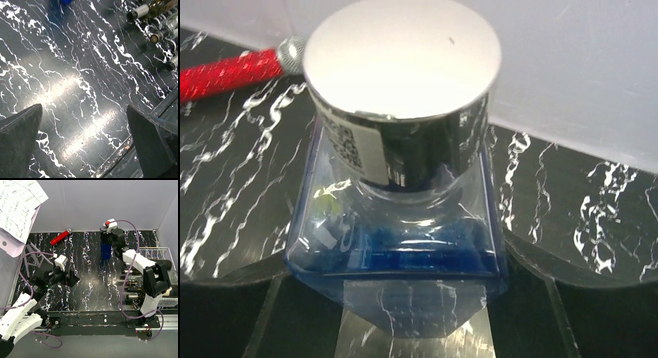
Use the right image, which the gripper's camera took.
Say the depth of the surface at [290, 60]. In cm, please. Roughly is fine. About 42 centimetres.
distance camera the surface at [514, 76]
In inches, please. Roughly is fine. 15 inches, roughly.
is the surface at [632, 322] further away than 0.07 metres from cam nope
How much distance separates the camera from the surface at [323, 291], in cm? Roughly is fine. Its depth is about 9 centimetres.
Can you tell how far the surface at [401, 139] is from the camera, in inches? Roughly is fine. I'd estimate 2 inches.
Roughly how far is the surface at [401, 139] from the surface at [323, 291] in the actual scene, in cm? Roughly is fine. Approximately 6 centimetres.
